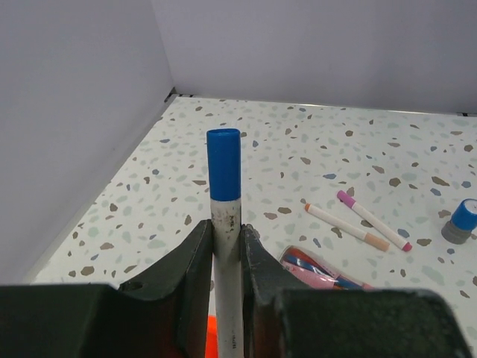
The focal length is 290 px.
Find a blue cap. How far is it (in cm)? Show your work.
Location: (222, 141)
Edge pixels: (222, 129), (226, 201)
Size in the image = √((226 − 222)² + (201 − 129)²) = 72 px
Actual size ≈ 3.2 cm
Depth = focal length × actual size ÷ size in the image = 290 × 3.2 ÷ 72 = 12.9 cm
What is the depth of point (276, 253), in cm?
39.1
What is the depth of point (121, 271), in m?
0.394
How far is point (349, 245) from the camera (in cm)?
38.8
